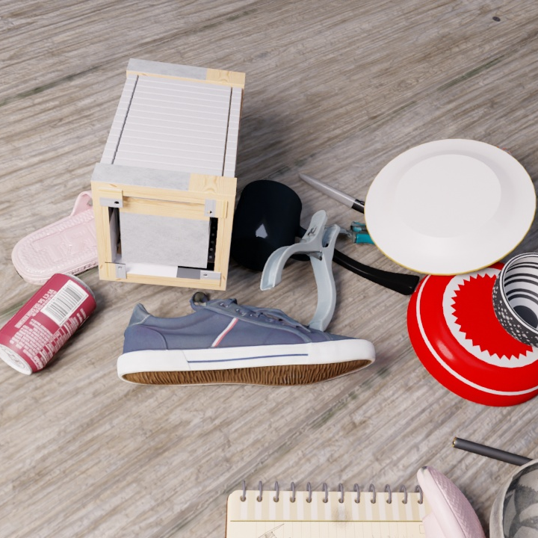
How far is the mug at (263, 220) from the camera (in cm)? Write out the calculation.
Opposite edges: (260, 179), (260, 271)
Actual size across the view ~ 12.2 cm
Apparent size = 271 - 179 = 92 px
Focal length ~ 690 px
Distance from the camera = focal length * actual size / apparent size = 690 * 12.2 / 92 = 91.5 cm
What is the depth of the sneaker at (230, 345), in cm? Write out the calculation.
Opposite edges: (122, 345), (374, 348)
Actual size across the view ~ 29.6 cm
Apparent size = sqrt((374 - 122)**2 + (348 - 345)**2) = 252 px
Distance from the camera = focal length * actual size / apparent size = 690 * 29.6 / 252 = 81.0 cm
